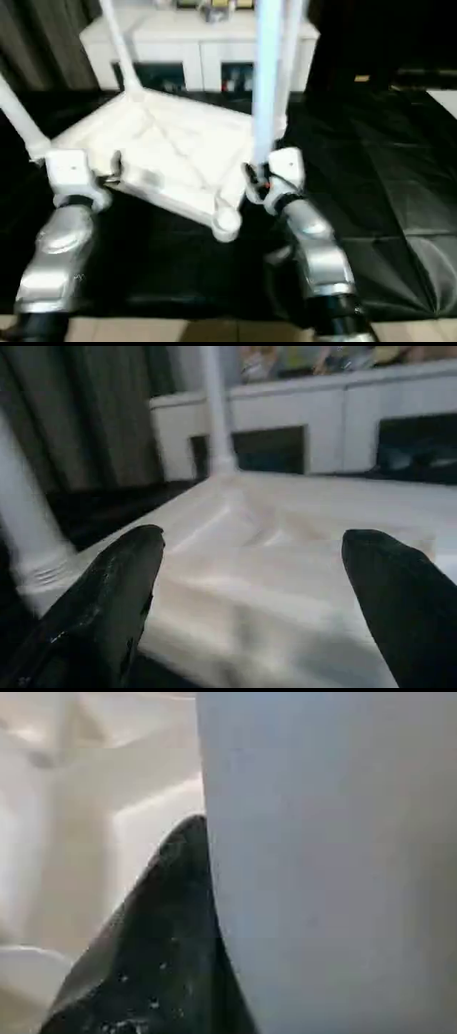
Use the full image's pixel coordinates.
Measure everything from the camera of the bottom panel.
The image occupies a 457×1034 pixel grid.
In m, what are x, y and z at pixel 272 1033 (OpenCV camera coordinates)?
(0.006, 0.021, 0.074)

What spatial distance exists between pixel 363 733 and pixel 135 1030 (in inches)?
1.38

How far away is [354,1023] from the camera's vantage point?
6.7 centimetres

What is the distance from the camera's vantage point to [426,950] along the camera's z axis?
60mm

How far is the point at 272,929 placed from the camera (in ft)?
0.208

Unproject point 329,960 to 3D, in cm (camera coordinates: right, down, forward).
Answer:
(1.1, 1.0, 6.2)

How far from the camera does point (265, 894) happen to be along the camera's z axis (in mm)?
61

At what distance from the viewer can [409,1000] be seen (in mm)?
64

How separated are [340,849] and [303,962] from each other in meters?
0.015

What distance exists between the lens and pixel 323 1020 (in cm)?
6.8

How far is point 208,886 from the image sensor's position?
0.073m

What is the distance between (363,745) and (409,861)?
0.50 inches

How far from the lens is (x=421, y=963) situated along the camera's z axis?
0.201ft

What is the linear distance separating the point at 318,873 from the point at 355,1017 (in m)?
0.020
